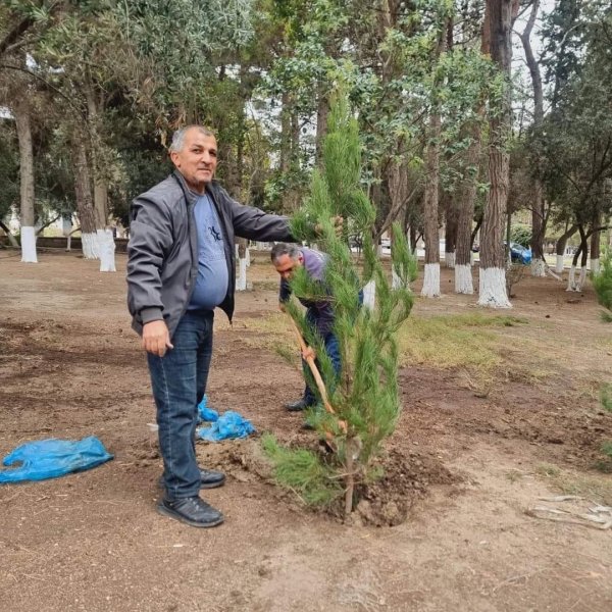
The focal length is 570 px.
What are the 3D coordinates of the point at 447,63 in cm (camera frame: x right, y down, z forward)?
(198, -340, 805)

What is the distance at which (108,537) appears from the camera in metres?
2.66

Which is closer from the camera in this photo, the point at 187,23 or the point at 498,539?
the point at 498,539

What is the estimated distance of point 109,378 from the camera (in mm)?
5887

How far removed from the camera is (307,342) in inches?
117

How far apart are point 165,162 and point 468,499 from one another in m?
23.1

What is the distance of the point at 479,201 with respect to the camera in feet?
82.6

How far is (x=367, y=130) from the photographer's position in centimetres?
827

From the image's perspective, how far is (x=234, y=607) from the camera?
7.18 ft

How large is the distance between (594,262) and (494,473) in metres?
17.5

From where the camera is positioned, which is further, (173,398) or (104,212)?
(104,212)

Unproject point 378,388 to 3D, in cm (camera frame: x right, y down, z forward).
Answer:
(35, 39, 272)

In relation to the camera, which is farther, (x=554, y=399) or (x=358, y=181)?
(x=554, y=399)

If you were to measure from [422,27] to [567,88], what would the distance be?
1204 centimetres

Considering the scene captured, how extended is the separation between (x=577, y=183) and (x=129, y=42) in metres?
15.8

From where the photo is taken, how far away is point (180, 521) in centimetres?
279

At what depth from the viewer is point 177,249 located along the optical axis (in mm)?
2645

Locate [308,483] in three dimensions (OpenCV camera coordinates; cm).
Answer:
(1, 88, 284)

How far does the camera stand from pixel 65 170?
28516 millimetres

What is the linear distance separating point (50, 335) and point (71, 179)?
931 inches

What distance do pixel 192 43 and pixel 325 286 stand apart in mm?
3490

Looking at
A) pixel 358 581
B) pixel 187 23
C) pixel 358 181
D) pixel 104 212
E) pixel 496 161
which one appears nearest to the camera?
pixel 358 581

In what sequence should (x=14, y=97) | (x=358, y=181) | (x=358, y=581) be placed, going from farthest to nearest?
1. (x=14, y=97)
2. (x=358, y=181)
3. (x=358, y=581)
